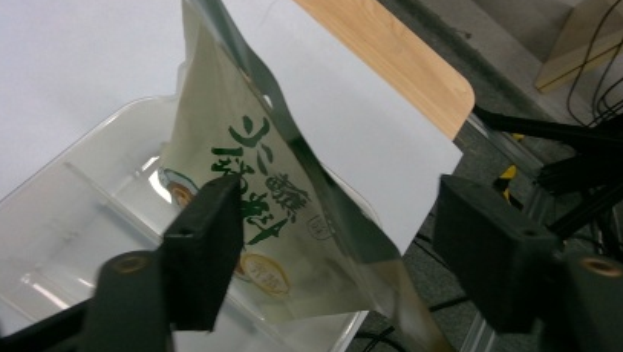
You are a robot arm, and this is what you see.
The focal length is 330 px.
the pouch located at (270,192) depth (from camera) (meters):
0.134
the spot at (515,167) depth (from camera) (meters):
1.135
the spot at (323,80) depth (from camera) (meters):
0.266
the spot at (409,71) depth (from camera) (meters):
0.320
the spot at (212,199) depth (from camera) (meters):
0.085
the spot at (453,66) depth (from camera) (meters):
1.164
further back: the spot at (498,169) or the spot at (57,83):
spot at (498,169)
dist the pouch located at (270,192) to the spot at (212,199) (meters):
0.050
